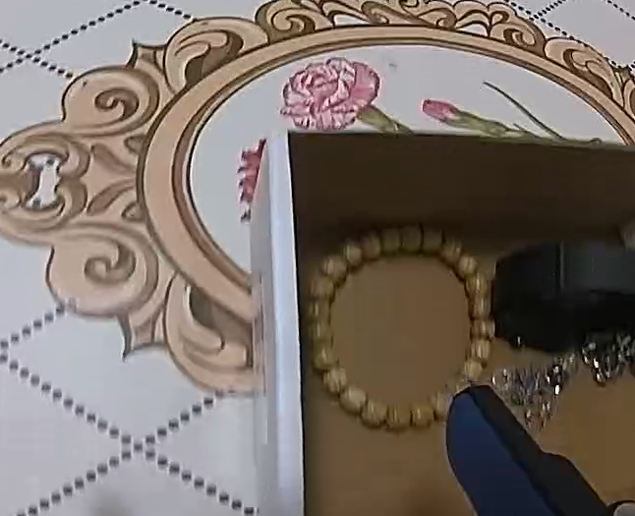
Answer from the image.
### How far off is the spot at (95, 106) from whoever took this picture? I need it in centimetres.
~23.2 cm

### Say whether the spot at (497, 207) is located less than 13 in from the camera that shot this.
yes

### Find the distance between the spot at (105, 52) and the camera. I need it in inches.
~9.6 in

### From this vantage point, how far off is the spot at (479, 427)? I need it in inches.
~4.1 in

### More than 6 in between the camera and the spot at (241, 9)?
yes

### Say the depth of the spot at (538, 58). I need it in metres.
~0.290 m

